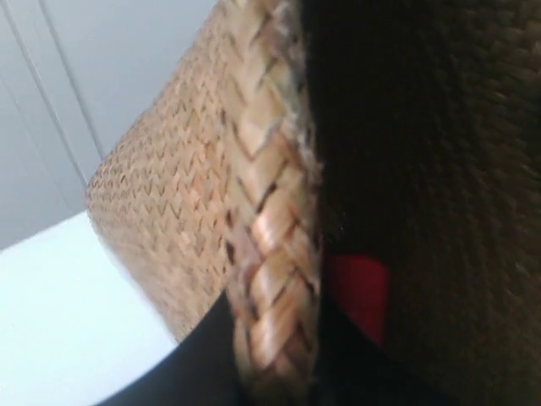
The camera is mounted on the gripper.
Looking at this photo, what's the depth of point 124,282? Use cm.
56.3 centimeters
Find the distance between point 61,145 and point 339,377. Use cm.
62.7 centimeters
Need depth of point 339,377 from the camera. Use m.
0.066 meters
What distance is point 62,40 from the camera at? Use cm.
54.1 centimeters
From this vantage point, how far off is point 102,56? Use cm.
57.8 centimeters
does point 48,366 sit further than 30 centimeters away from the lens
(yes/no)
yes
